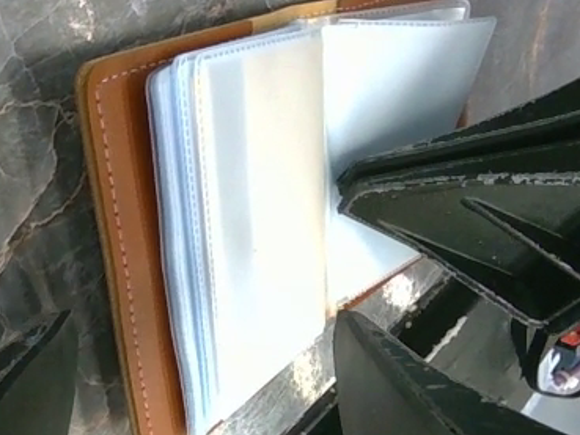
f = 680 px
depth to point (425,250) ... 22.4 centimeters
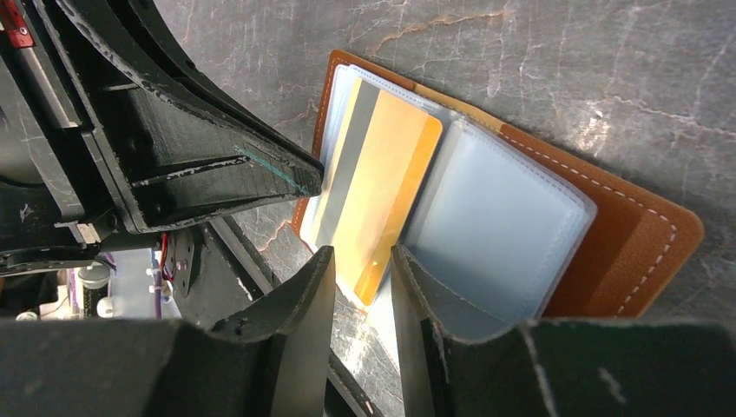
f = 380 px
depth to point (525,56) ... 11.9 centimeters
